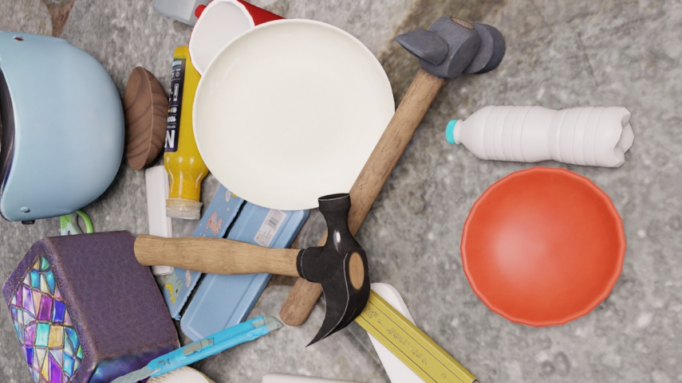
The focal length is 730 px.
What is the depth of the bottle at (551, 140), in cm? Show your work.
Edges: (446, 134), (633, 137)
True span ≈ 14.7 cm
Span in the image = √((633 - 446)² + (137 - 134)²) = 187 px
Depth = focal length × true span / span in the image = 730 × 14.7 / 187 = 57.4 cm
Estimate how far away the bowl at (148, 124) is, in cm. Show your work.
Edges: (140, 65), (140, 170)
True span ≈ 12.3 cm
Span in the image = 170 - 65 = 105 px
Depth = focal length × true span / span in the image = 730 × 12.3 / 105 = 85.5 cm
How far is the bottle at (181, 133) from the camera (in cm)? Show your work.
Edges: (178, 46), (191, 219)
True span ≈ 19.4 cm
Span in the image = √((191 - 178)² + (219 - 46)²) = 173 px
Depth = focal length × true span / span in the image = 730 × 19.4 / 173 = 81.9 cm
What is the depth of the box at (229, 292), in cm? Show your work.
Edges: (181, 332), (309, 210)
True span ≈ 19.0 cm
Span in the image = √((309 - 181)² + (332 - 210)²) = 177 px
Depth = focal length × true span / span in the image = 730 × 19.0 / 177 = 78.4 cm
